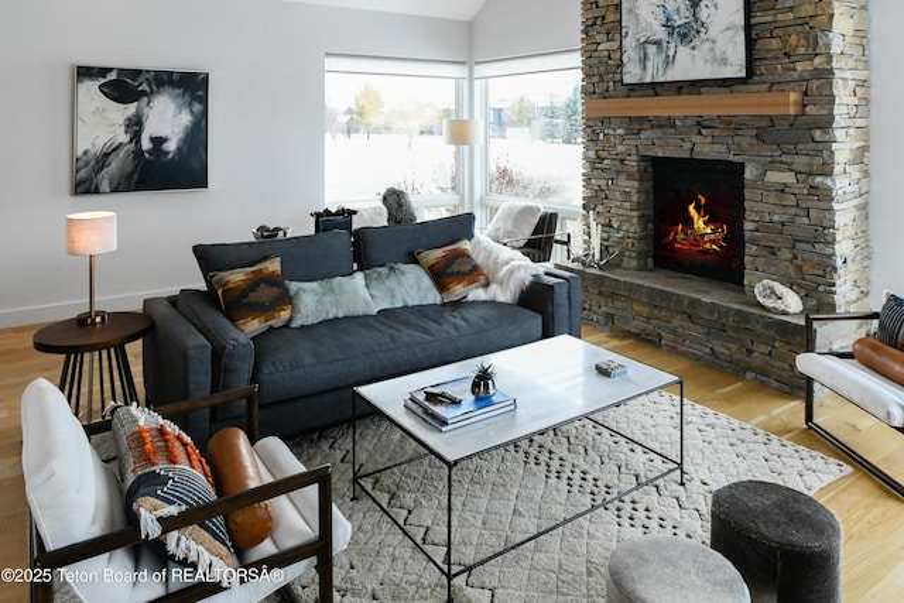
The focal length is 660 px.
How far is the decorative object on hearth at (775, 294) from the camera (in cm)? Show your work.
Edges: (754, 285), (802, 311)
True span ≈ 32.5 cm
Span in pixels = √((802 - 754)² + (311 - 285)²) = 55 px
Depth = focal length · true span / span in pixels = 660 · 32.5 / 55 = 390.0 cm
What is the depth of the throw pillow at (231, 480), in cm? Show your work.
Edges: (223, 428), (258, 545)
True span ≈ 36.4 cm
Span in pixels = √((258 - 223)² + (545 - 428)²) = 122 px
Depth = focal length · true span / span in pixels = 660 · 36.4 / 122 = 196.9 cm
